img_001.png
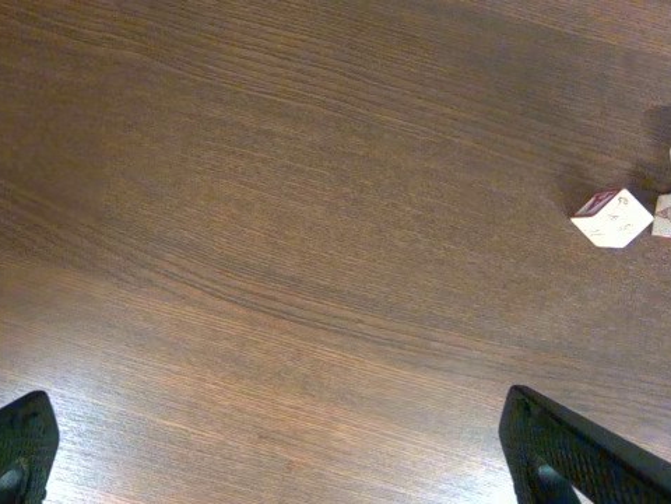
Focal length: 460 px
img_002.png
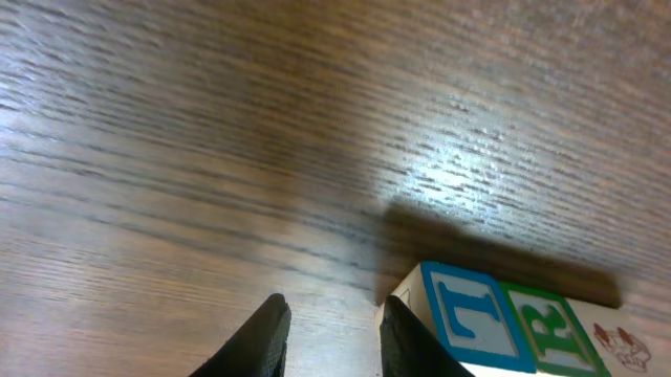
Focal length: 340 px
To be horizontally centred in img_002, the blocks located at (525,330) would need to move left.
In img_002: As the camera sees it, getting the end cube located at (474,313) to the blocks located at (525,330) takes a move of 15 millimetres right, 6 millimetres down and 2 millimetres forward.
